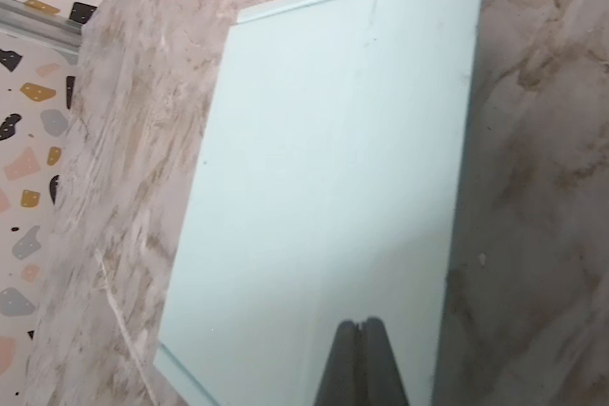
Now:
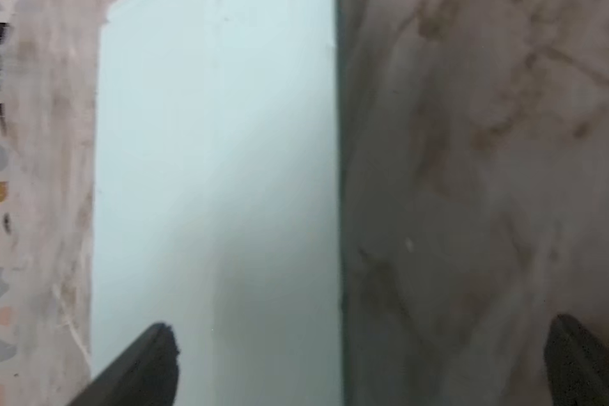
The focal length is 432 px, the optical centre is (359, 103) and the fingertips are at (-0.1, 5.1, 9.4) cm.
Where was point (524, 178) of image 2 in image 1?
[600, 216]
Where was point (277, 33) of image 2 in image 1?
[418, 57]
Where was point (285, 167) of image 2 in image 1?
[413, 179]
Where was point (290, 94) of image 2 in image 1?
[426, 117]
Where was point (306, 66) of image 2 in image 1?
[445, 94]
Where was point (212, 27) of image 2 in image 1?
[358, 46]
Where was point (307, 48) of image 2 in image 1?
[447, 80]
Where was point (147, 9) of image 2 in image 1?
[287, 20]
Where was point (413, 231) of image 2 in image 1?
[488, 247]
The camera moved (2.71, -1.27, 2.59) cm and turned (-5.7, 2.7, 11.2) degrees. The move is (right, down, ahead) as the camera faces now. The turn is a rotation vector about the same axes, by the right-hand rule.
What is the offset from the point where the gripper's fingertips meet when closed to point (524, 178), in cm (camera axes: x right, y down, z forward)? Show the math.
Same point in image 1: (600, 216)
Lens distortion: small
With the camera's turn undone = (600, 216) rotated by (5.7, -2.7, -11.2) degrees = (583, 124)
Shift in x = 583 − 524 = 59 px
Pixels from centre = 583 − 359 = 224 px
Depth = (focal length × move right − pixels from centre × move ahead) ÷ shift = (432 × 2.71 − 224 × 2.59) ÷ 59 = (1170.72 − 580.16) ÷ 59 = 590.56 ÷ 59 = 10.0 cm
Right of the camera = (x − centre x) × depth ÷ focal length = (524 − 359) × 10.0 ÷ 432 = 3.8 cm
Down from the camera = (y − centre y) × depth ÷ focal length = (178 − 103) × 10.0 ÷ 432 = 1.7 cm
Offset = (right, down, depth) − fingertips = (3.8, 1.7, 10.0) − (-0.1, 5.1, 9.4) = (3.9, -3.4, 0.6) cm
Between the fingers? no
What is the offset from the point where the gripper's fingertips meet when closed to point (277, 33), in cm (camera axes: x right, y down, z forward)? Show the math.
Same point in image 1: (418, 57)
Lens distortion: small
With the camera's turn undone = (418, 57) rotated by (5.7, -2.7, -11.2) degrees = (384, 5)
Shift in x = 384 − 277 = 107 px
Pixels from centre = 384 − 359 = 25 px
Depth = (focal length × move right − pixels from centre × move ahead) ÷ shift = (432 × 2.71 − 25 × 2.59) ÷ 107 = (1170.72 − 64.75) ÷ 107 = 1105.97 ÷ 107 = 10.3 cm
Right of the camera = (x − centre x) × depth ÷ focal length = (277 − 359) × 10.3 ÷ 432 = -2.0 cm
Down from the camera = (y − centre y) × depth ÷ focal length = (33 − 103) × 10.3 ÷ 432 = -1.7 cm
Offset = (right, down, depth) − fingertips = (-2.0, -1.7, 10.3) − (-0.1, 5.1, 9.4) = (-1.9, -6.8, 0.9) cm
Between the fingers? no
